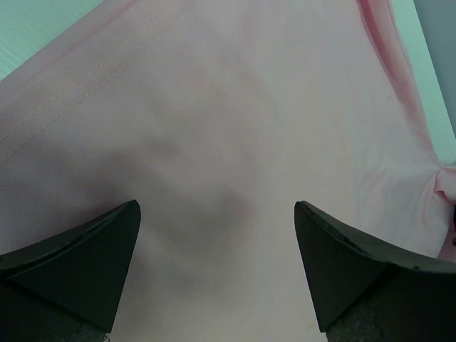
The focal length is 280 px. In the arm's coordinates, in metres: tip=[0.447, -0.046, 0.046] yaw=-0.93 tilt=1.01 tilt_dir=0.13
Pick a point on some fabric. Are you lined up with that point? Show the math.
Fabric: pixel (216, 112)
Where the gripper would land if lowered straight down: (188, 199)
Gap right in the picture ≈ 0.018 m
Gap up in the picture ≈ 0.055 m
Picture right, in the arm's axes = (cos(yaw), sin(yaw)) = (cos(-0.93), sin(-0.93)) = (0.598, -0.802)
Picture up, in the arm's axes = (-sin(yaw), cos(yaw)) = (0.802, 0.598)
Move = gap right × picture right + gap up × picture up = 0.018 × (0.598, -0.802) + 0.055 × (0.802, 0.598) = (0.055, 0.018) m
Goal = tip + move = (0.447, -0.046) + (0.055, 0.018) = (0.502, -0.028) m
Length of the move = √(0.055² + 0.018²) = 0.058 m
Lined up (within 0.02 m)? 0.058 ≥ 0.02, so no
